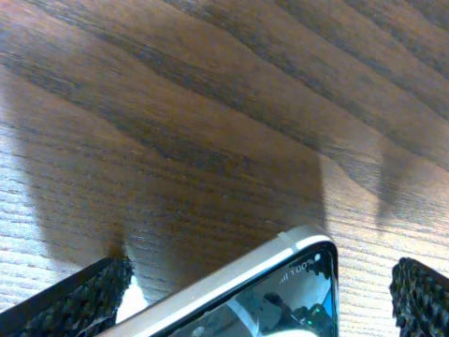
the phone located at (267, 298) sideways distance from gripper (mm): 3 right
